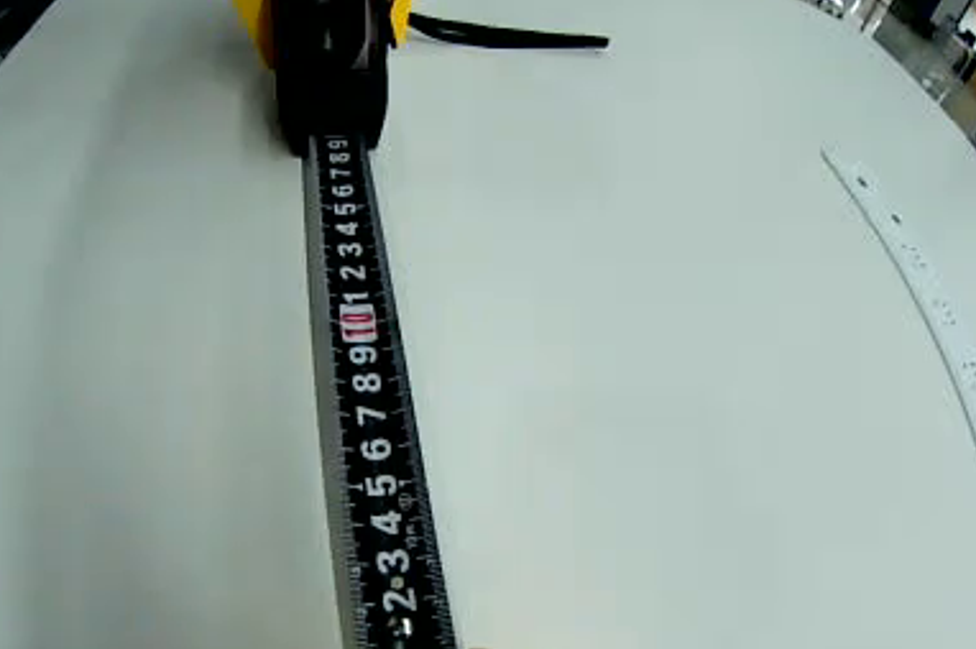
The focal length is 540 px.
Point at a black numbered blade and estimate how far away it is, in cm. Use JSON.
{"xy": [392, 583], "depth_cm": 12.7}
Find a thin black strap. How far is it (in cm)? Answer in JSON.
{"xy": [448, 29], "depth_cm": 25.1}
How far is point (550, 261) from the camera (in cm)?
18.6
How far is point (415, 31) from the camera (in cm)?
25.7
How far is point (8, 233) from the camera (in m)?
0.180
